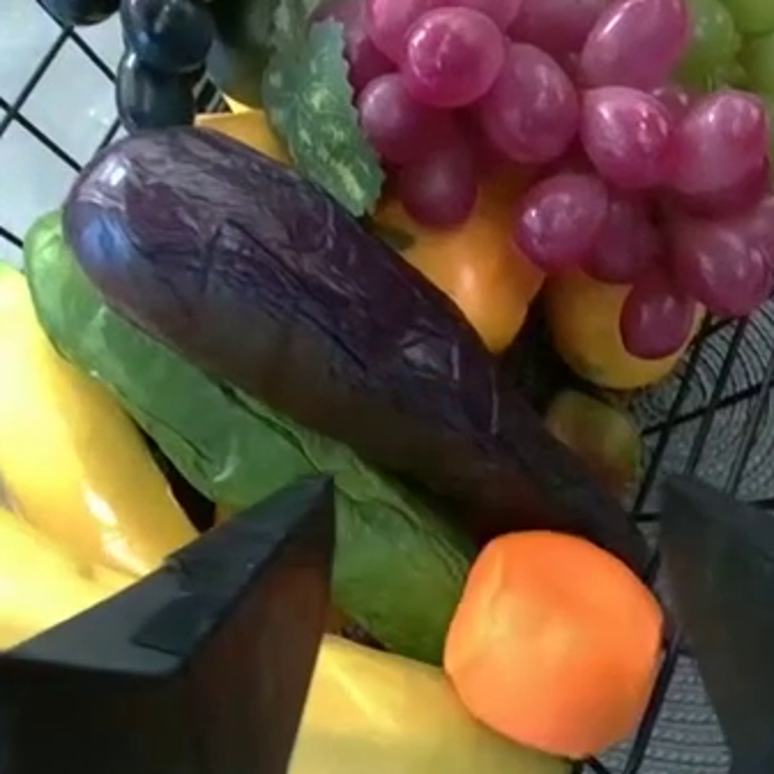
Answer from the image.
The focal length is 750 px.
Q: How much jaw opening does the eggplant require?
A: 3.6cm
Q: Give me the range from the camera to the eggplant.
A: 13.5cm
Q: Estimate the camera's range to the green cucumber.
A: 15.7cm
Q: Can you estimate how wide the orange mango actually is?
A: 3.8cm
